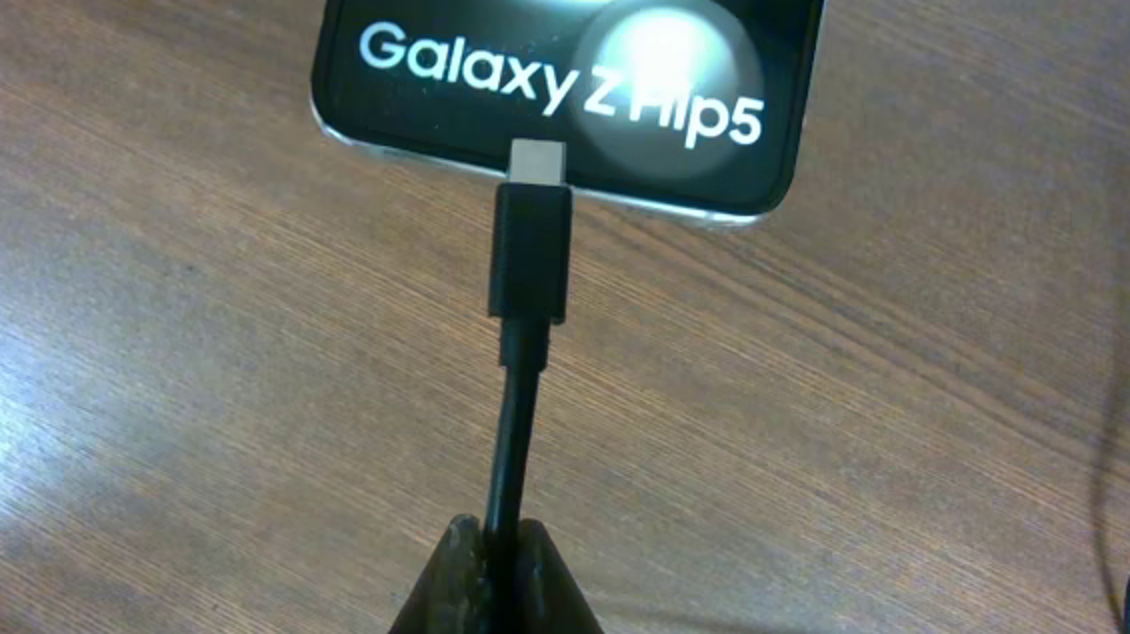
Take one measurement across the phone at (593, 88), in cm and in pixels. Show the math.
True size ≈ 7.1 cm
Edges: (313, 88), (809, 88)
Apparent size = 809 - 313 = 496 px
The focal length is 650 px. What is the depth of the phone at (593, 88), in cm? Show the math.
Distance = focal length * true size / apparent size = 650 * 7.1 / 496 = 9.3 cm
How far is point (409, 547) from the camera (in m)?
0.30
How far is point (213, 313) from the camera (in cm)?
31.8
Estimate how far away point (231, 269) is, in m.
0.32
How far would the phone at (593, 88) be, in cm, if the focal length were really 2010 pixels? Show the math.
Distance = focal length * true size / apparent size = 2010 * 7.1 / 496 = 28.8 cm
